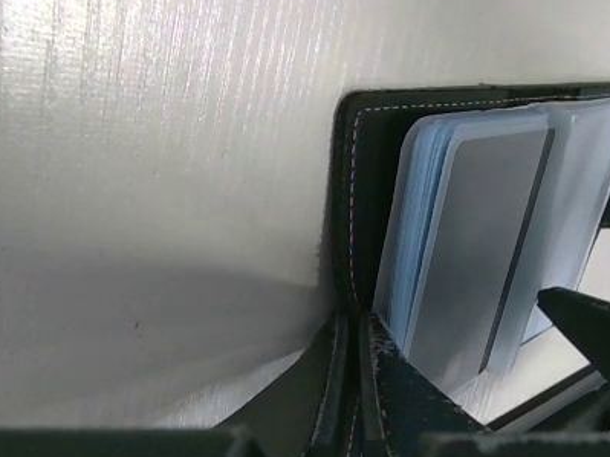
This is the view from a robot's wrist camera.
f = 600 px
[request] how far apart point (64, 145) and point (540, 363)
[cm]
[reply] 23.7cm
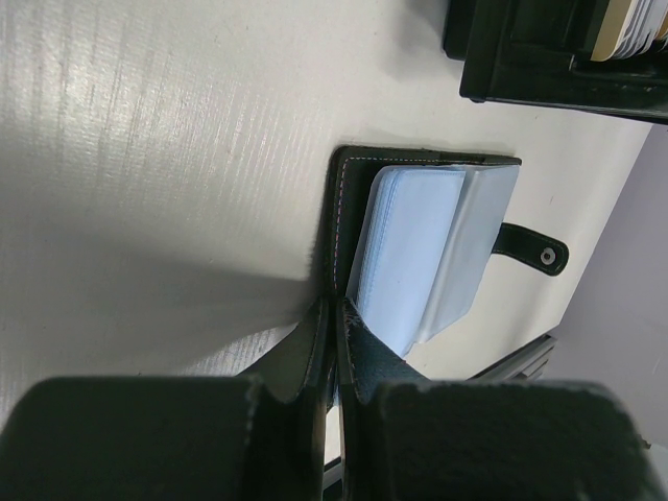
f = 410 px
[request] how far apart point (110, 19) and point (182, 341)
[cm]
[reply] 7.5cm
